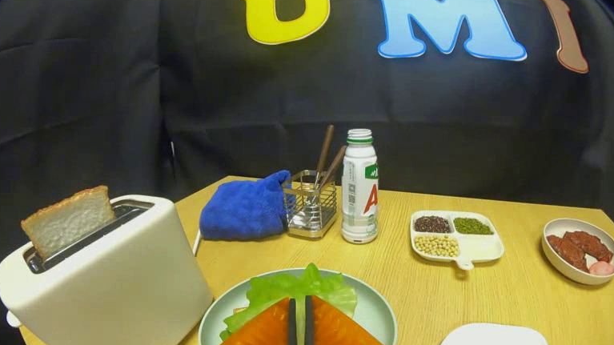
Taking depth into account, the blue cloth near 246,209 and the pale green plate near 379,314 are 318 millimetres apart.
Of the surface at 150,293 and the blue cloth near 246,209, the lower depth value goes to the surface at 150,293.
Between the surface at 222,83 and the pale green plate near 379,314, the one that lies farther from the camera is the surface at 222,83.
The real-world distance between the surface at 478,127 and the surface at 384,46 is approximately 303 millimetres.
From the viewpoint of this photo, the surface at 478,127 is 496 millimetres away.
